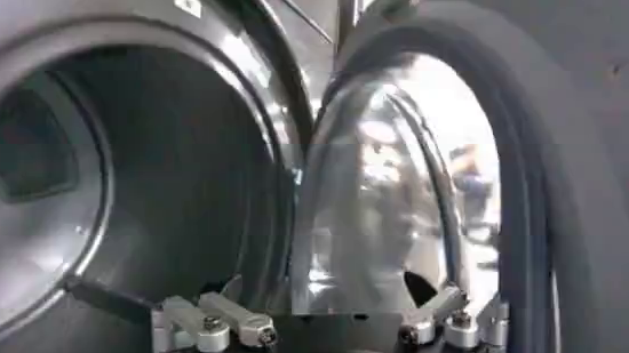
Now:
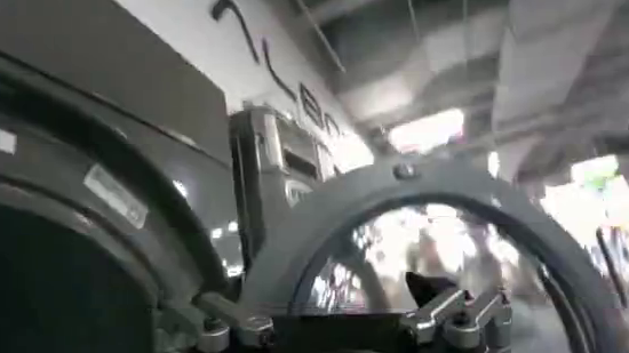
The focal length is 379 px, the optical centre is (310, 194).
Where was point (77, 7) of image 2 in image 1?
out of view
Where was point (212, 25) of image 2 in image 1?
out of view
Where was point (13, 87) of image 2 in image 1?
out of view
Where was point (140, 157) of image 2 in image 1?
[274, 27]
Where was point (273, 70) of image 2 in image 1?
out of view
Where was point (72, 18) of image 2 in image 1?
out of view
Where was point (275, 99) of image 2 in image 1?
out of view
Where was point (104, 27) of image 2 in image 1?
out of view
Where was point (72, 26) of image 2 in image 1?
out of view
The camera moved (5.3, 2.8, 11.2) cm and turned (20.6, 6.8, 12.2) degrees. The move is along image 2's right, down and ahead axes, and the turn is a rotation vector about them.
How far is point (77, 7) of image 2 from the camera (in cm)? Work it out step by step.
In image 1: out of view, so can't triangulate
Estimated depth: about 39.2 cm
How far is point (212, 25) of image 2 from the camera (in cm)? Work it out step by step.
In image 1: out of view, so can't triangulate
Estimated depth: about 248.1 cm
